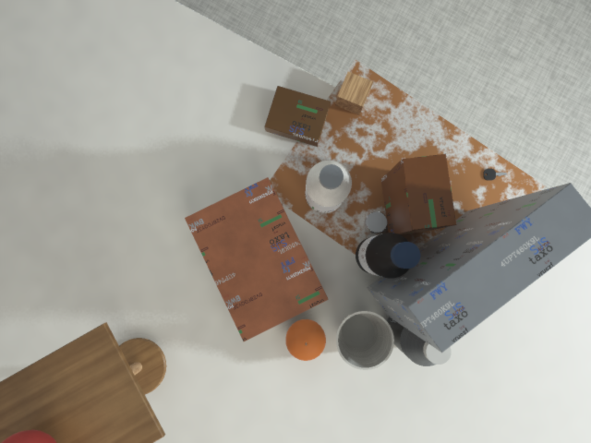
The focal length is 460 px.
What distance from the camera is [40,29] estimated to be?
777 mm

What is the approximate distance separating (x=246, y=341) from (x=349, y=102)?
413mm

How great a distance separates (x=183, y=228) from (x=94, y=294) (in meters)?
0.18

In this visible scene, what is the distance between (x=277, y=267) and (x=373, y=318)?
166mm

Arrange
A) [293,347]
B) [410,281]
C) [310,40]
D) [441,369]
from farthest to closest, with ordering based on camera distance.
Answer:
[310,40]
[441,369]
[293,347]
[410,281]

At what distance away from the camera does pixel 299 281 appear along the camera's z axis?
2.312 ft

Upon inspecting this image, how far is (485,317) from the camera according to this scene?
452 mm

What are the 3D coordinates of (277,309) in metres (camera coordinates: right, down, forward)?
(-0.027, 0.135, 0.702)

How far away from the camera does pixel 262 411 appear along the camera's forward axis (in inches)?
28.54

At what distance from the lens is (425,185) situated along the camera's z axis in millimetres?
591

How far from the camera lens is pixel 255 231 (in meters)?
0.71

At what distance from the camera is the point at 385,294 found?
58.3 centimetres

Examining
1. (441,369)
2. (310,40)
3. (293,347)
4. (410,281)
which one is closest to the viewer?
(410,281)

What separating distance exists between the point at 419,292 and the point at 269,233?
0.966 ft

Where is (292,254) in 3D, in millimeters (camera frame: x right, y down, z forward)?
(-5, 51, 708)

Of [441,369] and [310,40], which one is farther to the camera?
[310,40]

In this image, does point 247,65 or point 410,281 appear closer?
point 410,281

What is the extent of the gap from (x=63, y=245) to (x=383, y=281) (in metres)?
0.52

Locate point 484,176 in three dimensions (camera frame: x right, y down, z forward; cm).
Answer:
(30.6, -7.3, 74.6)

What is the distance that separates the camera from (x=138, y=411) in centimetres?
45.6

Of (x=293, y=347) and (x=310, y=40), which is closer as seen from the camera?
(x=293, y=347)

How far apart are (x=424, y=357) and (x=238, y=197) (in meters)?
0.35

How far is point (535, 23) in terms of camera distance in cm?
142.4
